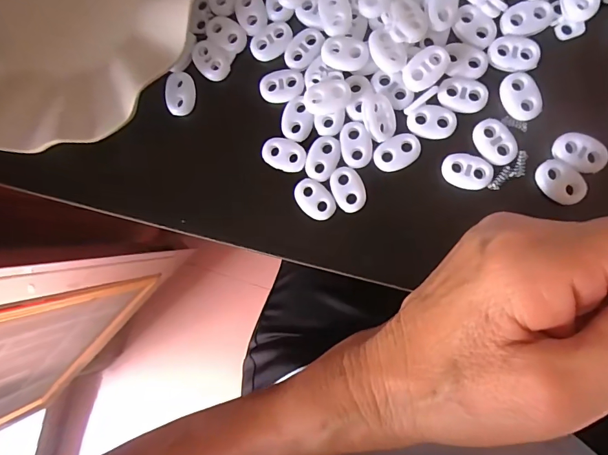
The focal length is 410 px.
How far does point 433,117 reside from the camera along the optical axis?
193 mm

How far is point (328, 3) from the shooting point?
19.7 cm

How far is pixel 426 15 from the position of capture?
18.9 centimetres

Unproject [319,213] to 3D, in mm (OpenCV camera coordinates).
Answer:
(8, -7, 202)

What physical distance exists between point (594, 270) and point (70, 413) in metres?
1.26

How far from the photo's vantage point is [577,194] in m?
0.18

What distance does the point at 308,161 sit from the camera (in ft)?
0.67

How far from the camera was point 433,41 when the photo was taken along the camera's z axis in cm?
19.8

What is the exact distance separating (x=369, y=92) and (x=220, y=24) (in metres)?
0.09

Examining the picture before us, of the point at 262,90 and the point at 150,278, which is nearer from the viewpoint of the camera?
the point at 262,90

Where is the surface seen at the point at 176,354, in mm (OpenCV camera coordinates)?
(-374, 374, 1210)

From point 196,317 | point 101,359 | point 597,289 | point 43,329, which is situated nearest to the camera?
point 597,289

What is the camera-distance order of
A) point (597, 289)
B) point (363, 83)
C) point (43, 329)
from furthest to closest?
point (43, 329) → point (363, 83) → point (597, 289)

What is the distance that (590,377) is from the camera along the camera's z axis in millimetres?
110

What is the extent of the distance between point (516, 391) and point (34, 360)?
2.820 feet

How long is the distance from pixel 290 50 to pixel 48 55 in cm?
14.7

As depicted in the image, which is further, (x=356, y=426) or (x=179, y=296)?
(x=179, y=296)

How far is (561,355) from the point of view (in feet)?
0.37

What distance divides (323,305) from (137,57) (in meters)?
0.27

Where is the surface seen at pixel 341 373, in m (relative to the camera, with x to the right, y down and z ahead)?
(0.015, 0.059, 0.165)

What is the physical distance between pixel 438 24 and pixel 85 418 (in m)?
1.28

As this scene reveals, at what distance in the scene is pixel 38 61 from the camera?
240mm

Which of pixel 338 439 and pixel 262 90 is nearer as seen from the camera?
pixel 338 439
